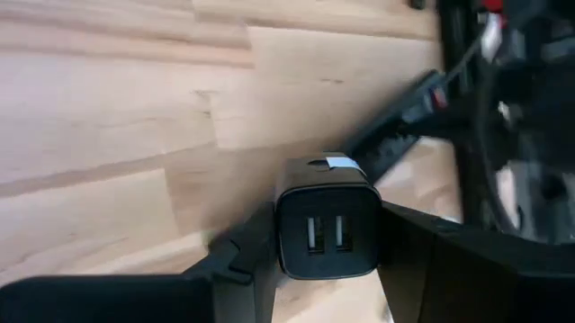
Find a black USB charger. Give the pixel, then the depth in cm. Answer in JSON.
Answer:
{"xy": [327, 194], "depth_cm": 8.9}

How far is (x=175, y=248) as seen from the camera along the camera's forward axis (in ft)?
0.57

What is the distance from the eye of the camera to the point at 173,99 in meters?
0.18

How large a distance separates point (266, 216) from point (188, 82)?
12.8 centimetres

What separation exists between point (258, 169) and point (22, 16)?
0.486 ft

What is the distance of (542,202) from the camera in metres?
0.20

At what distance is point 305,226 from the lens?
0.09 meters

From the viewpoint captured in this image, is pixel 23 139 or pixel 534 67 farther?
pixel 534 67

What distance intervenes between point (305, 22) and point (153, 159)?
16.3cm

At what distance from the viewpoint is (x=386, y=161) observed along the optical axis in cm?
25.6

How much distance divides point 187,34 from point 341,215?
6.20 inches

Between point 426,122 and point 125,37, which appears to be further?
point 426,122

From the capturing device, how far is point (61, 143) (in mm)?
145

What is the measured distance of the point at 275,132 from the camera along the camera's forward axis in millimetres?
220

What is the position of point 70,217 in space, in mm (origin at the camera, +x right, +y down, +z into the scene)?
(-110, 28, 146)

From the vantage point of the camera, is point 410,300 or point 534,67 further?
point 534,67

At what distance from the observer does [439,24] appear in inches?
14.31

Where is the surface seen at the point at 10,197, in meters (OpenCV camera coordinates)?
(-0.128, 0.017, 0.134)
